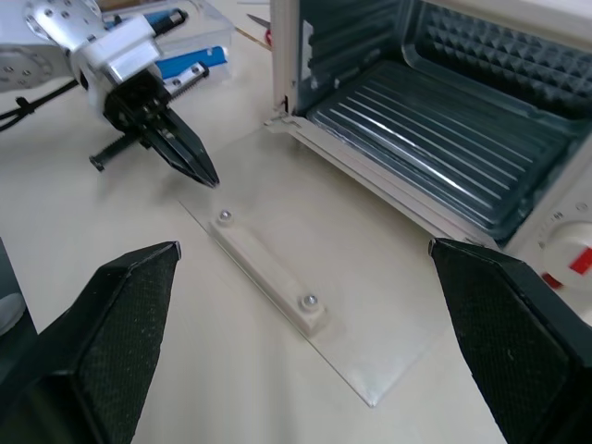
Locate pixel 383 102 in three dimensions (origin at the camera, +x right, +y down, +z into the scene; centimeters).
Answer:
(9.5, -12.3, 37.4)

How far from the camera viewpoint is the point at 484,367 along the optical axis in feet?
0.251

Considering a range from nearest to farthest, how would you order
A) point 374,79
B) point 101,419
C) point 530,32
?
1. point 101,419
2. point 530,32
3. point 374,79

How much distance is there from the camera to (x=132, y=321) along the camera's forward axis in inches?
2.85

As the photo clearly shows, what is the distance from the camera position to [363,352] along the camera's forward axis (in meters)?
0.252

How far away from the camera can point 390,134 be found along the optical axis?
34.6cm

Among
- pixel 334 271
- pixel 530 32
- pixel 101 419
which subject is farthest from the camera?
pixel 334 271

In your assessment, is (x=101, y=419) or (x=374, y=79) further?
(x=374, y=79)

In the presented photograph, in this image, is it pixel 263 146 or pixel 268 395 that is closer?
pixel 268 395

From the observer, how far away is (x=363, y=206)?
0.331 metres

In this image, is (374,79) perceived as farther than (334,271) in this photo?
Yes

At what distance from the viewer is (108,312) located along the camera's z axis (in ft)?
0.210

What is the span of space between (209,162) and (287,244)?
97 mm

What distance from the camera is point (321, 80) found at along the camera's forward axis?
0.366 m

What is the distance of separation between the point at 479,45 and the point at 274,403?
1.266 feet

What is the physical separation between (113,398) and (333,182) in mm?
304

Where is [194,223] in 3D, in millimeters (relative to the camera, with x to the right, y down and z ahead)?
(-85, 2, 324)

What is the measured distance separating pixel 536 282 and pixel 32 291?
328mm

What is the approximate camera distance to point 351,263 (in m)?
0.295

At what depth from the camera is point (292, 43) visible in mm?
314

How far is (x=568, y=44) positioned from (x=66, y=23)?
33.6cm

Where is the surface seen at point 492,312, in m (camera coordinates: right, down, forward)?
(0.041, 0.018, 0.073)

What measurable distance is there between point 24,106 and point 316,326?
0.383m
